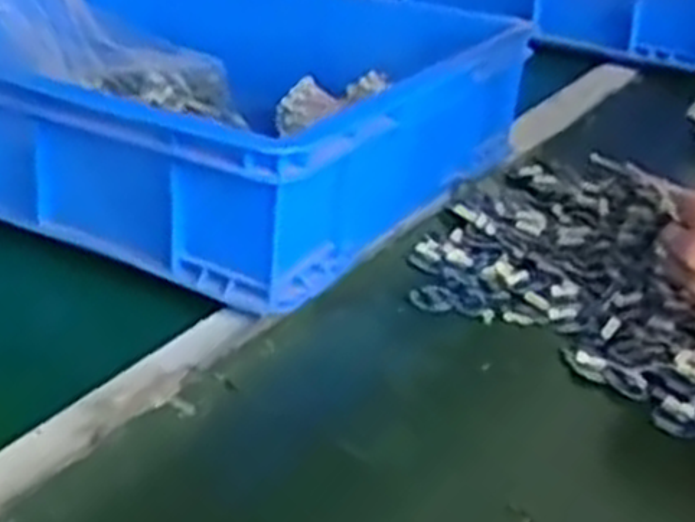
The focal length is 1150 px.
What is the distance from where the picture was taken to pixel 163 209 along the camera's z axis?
73.6cm

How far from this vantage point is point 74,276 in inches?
31.20

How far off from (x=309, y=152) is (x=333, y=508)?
8.79 inches

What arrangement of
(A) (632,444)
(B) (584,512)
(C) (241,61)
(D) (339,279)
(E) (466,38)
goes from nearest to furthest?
(B) (584,512), (A) (632,444), (D) (339,279), (E) (466,38), (C) (241,61)

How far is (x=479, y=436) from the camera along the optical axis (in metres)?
0.654

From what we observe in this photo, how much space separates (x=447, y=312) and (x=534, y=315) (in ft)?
0.190

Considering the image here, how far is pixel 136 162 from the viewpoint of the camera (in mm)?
730

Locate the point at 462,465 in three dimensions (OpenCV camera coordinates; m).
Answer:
(0.059, 0.106, 0.621)

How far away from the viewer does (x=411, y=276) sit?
80.6 cm

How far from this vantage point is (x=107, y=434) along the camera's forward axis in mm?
587

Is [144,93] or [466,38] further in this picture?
[466,38]

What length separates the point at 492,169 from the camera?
1.004 meters

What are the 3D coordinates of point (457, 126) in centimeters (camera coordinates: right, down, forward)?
(8.4, -10.4, 89.7)

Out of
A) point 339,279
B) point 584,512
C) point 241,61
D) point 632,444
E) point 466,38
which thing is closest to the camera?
point 584,512

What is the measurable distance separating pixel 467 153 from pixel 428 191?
6.0cm

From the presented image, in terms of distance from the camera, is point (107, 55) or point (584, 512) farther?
point (107, 55)

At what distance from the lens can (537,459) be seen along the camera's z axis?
64.3 cm

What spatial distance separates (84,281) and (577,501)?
0.361 metres

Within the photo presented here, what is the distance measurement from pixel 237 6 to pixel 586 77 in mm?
395

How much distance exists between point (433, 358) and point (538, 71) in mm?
701

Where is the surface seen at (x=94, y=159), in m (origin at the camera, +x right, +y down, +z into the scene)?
(-0.168, -0.067, 0.750)

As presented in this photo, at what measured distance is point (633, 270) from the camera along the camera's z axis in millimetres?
827

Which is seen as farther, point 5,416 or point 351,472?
point 5,416
